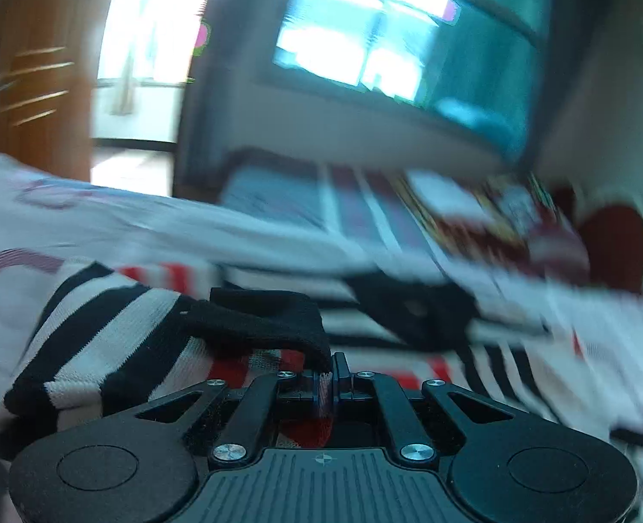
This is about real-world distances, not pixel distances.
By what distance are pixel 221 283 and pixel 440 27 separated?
1.951m

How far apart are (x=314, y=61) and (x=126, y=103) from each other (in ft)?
7.059

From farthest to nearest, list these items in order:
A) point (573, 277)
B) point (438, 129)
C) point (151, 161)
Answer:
point (151, 161) > point (438, 129) > point (573, 277)

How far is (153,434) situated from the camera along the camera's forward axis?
0.193 feet

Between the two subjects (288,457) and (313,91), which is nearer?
(288,457)

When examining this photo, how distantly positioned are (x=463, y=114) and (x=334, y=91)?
3.067ft

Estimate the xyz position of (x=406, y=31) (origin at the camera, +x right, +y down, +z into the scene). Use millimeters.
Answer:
(472, -1329, 1440)

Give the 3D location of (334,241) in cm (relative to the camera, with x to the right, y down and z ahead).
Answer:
(1.5, -2.1, 34.7)

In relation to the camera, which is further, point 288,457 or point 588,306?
point 588,306

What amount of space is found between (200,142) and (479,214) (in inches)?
52.25

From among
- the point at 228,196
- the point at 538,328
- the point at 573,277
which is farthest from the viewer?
the point at 573,277

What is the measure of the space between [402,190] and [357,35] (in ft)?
3.075

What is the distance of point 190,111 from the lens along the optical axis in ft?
4.424

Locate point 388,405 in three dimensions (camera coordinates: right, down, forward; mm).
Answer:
(18, 38, 77)

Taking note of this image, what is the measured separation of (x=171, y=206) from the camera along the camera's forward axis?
0.321 metres

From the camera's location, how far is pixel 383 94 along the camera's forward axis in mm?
1562

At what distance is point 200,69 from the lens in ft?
4.078

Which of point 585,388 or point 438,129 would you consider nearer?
point 585,388

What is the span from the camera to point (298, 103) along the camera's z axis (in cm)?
152.5

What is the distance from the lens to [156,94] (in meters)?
2.510

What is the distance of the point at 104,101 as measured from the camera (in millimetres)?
2371

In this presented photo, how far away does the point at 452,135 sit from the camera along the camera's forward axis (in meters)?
1.689

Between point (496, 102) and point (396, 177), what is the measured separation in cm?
99.2
